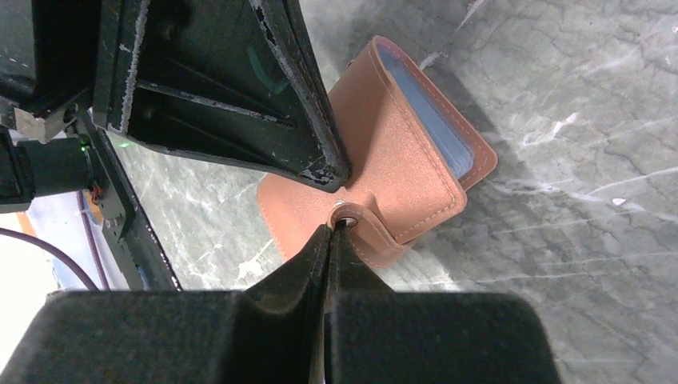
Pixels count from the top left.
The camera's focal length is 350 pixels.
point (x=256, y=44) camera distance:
10 cm
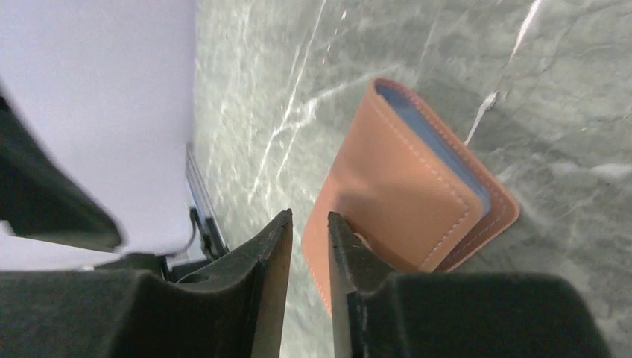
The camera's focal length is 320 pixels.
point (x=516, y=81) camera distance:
10 cm
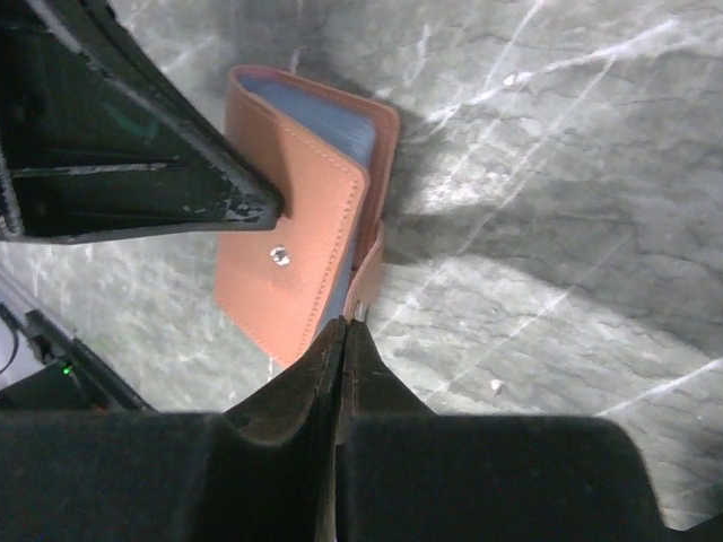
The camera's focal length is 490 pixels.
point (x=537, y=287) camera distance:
16 cm
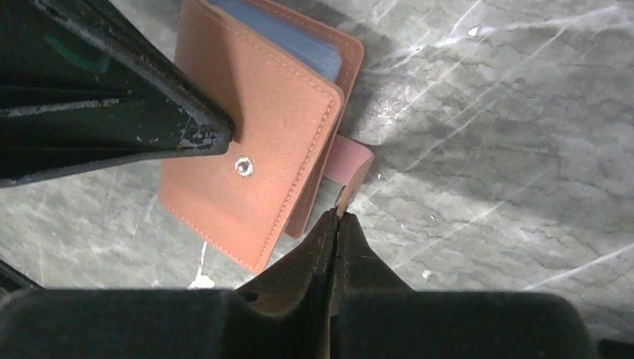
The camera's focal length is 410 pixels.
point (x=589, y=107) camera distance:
13 cm
